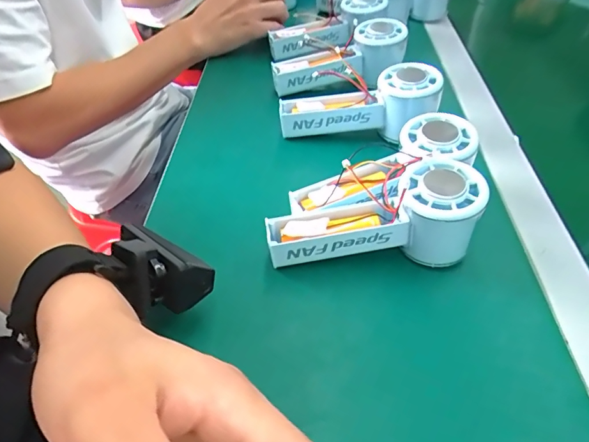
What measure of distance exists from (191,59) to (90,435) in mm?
481

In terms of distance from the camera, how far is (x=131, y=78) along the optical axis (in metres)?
0.569

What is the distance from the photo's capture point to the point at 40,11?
0.460m

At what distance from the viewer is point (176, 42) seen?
0.527 m

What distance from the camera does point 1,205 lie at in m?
0.286

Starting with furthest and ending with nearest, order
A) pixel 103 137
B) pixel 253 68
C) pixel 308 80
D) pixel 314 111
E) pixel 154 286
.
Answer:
pixel 103 137, pixel 253 68, pixel 308 80, pixel 314 111, pixel 154 286

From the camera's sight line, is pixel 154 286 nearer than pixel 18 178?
Yes

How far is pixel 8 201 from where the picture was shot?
29.2 cm

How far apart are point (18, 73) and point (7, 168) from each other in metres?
0.169

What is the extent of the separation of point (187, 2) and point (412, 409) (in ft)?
3.180

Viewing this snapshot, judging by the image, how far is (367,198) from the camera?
308 mm

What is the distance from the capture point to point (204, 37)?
0.513 metres

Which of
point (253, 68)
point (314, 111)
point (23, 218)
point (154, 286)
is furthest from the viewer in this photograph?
point (253, 68)

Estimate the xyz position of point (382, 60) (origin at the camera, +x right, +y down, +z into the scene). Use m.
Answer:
(0.096, -0.174, 0.460)

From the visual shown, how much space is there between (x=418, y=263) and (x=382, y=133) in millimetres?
153

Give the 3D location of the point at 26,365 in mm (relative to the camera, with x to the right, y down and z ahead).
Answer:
(-246, 133, 390)

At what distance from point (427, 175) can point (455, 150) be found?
38 mm

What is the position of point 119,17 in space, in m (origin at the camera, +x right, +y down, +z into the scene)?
(-0.264, -0.307, 0.642)

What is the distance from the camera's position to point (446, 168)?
29.6 cm

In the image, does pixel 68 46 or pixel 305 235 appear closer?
pixel 305 235

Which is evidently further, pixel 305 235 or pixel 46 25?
pixel 46 25

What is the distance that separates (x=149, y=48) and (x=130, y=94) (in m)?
0.071

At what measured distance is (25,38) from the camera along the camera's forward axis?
16.90 inches
